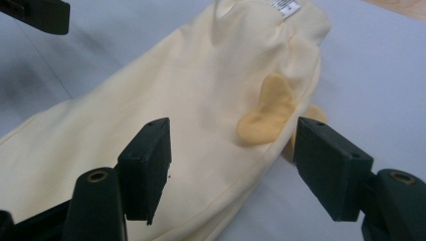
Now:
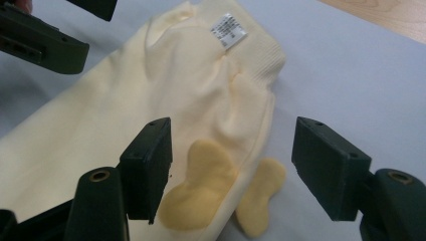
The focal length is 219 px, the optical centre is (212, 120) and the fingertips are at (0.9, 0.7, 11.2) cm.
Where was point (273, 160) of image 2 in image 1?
[318, 108]
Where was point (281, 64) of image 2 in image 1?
[328, 30]
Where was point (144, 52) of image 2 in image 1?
[211, 24]
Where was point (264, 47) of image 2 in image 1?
[314, 17]
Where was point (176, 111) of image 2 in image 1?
[245, 63]
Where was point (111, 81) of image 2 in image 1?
[182, 47]
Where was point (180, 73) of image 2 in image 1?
[249, 33]
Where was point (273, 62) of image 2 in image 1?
[321, 28]
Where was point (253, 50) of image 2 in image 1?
[305, 19]
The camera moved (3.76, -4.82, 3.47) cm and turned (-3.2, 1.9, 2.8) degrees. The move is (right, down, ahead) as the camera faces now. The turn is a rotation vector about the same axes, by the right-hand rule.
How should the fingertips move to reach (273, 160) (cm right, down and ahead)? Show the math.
Match in image 1: (318, 108)
Lens distortion: small
Without the rotation = (318, 108) rotated by (3.2, -1.9, -2.8) degrees = (309, 91)
Parallax in y = 91 − 160 = -69 px
Pixels from centre = 91 − 120 = -29 px
Depth = (focal length × move down − pixels from centre × move ahead) / parallax = (219 × (-4.82) − (-29) × 3.47) / (-69) = (-1055.58 − (-100.63)) / (-69) = -954.95 / (-69) = 13.8 cm
Right of the camera = (x − centre x) × depth / focal length = (273 − 212) × 13.8 / 219 = 3.8 cm
Down from the camera = (y − centre y) × depth / focal length = (160 − 120) × 13.8 / 219 = 2.5 cm
From the fingertips = (right, down, depth) − fingertips = (3.8, 2.5, 13.8) − (0.9, 0.7, 11.2) = (2.9, 1.8, 2.6) cm
Between the fingers? no
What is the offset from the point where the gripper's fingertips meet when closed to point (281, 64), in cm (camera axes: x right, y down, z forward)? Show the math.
Match in image 1: (328, 30)
Lens distortion: small
Without the rotation = (328, 30) rotated by (3.2, -1.9, -2.8) degrees = (317, 12)
Parallax in y = 12 − 64 = -52 px
Pixels from centre = 12 − 120 = -108 px
Depth = (focal length × move down − pixels from centre × move ahead) / parallax = (219 × (-4.82) − (-108) × 3.47) / (-52) = (-1055.58 − (-374.76)) / (-52) = -680.82 / (-52) = 13.1 cm
Right of the camera = (x − centre x) × depth / focal length = (281 − 212) × 13.1 / 219 = 4.1 cm
Down from the camera = (y − centre y) × depth / focal length = (64 − 120) × 13.1 / 219 = -3.3 cm
From the fingertips = (right, down, depth) − fingertips = (4.1, -3.3, 13.1) − (0.9, 0.7, 11.2) = (3.2, -4.0, 1.9) cm
Between the fingers? no
